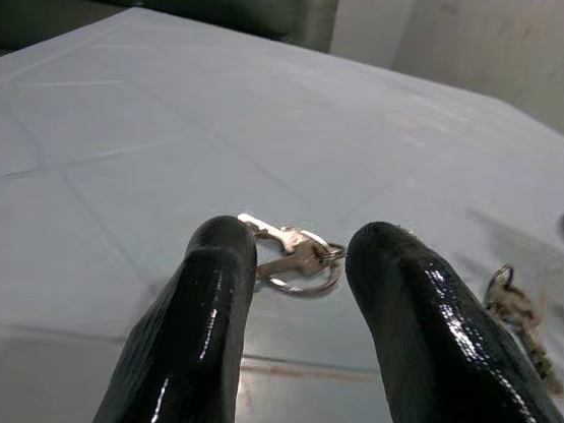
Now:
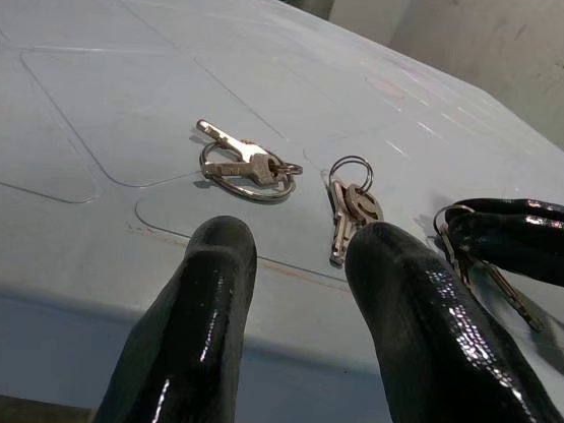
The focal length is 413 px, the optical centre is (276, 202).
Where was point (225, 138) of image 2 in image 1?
[265, 230]
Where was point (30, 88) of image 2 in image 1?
[77, 210]
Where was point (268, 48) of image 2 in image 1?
[283, 103]
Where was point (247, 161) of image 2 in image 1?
[291, 251]
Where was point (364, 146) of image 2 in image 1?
[394, 200]
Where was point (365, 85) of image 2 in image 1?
[382, 124]
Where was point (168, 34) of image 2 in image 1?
[188, 111]
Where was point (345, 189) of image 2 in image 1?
hidden
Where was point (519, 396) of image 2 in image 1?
on the gripper
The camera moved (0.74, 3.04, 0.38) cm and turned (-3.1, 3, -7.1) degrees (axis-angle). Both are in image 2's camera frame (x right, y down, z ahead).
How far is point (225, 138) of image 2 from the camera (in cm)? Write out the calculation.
Same point in image 1: (265, 230)
Lens distortion: small
With the camera's turn undone = (265, 230) rotated by (3.1, -3, 7.1) degrees = (241, 205)
Parallax in y = 205 − 138 = 67 px
Pixels from centre = 205 − 202 = 3 px
Depth = (focal length × move down − pixels from centre × move ahead) / parallax = (413 × 3.04 − 3 × 0.38) / 67 = (1255.52 − 1.14) / 67 = 1254.38 / 67 = 18.7 cm
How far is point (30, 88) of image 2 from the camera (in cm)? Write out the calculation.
Same point in image 1: (77, 210)
Lens distortion: small
With the camera's turn undone = (77, 210) rotated by (3.1, -3, 7.1) degrees = (51, 161)
Parallax in y = 161 − 88 = 73 px
Pixels from centre = 161 − 202 = -41 px
Depth = (focal length × move down − pixels from centre × move ahead) / parallax = (413 × 3.04 − (-41) × 0.38) / 73 = (1255.52 − (-15.58)) / 73 = 1271.1 / 73 = 17.4 cm
